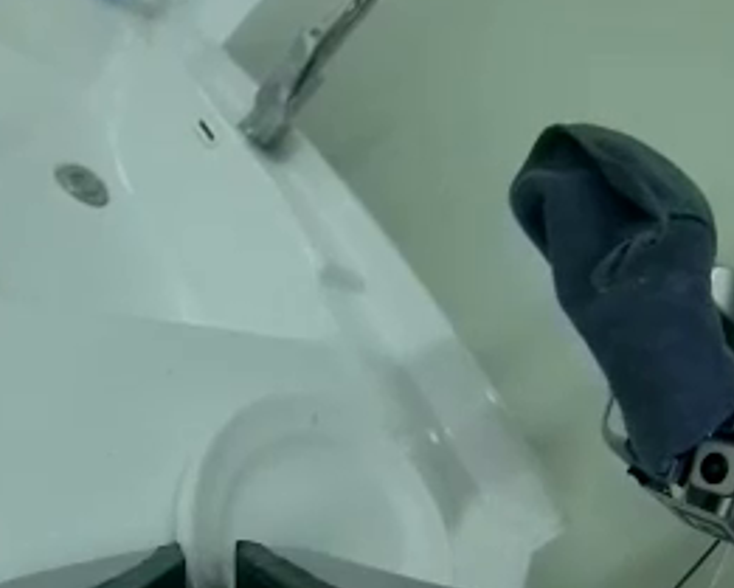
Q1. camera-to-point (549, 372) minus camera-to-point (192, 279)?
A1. 192 mm farther.

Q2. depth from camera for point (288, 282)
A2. Depth: 372 mm.

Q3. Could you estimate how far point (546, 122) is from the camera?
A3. About 625 mm.

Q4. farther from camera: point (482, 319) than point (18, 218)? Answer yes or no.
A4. yes

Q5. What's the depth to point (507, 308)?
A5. I'd estimate 616 mm.

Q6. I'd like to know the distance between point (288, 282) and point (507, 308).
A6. Just about 357 mm.

